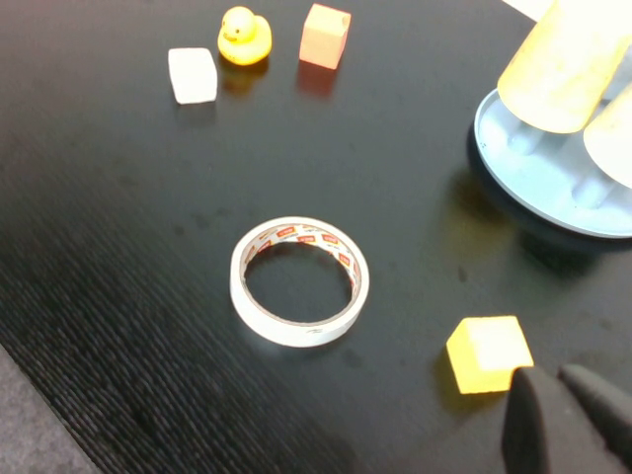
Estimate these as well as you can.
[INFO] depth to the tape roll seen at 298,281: 38.7 cm.
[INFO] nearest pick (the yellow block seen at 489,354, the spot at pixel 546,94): The yellow block seen at 489,354.
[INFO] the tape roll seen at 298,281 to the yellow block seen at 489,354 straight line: 12.4 cm.
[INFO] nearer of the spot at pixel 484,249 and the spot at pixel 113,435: The spot at pixel 113,435.
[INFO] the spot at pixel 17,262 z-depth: 36.3 cm.
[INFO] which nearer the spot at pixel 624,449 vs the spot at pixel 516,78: The spot at pixel 624,449.
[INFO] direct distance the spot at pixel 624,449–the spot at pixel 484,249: 35.1 cm.
